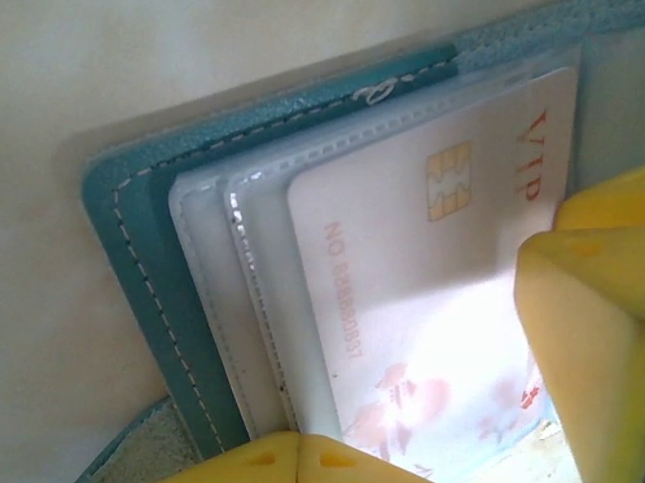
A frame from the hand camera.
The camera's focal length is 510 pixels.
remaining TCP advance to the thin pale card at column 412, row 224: 0.9 cm
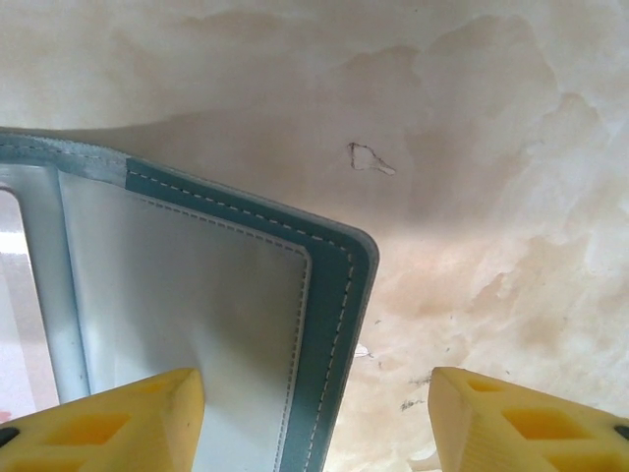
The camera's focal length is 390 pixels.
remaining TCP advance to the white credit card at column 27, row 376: 0.9 cm
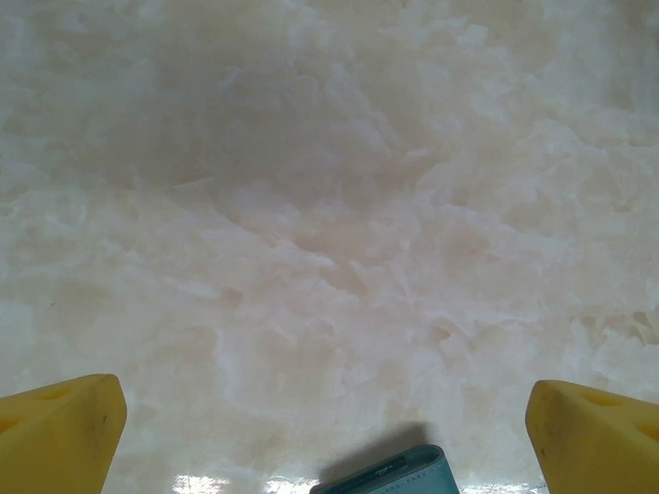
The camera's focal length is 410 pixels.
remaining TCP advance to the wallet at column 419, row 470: 6.8 cm
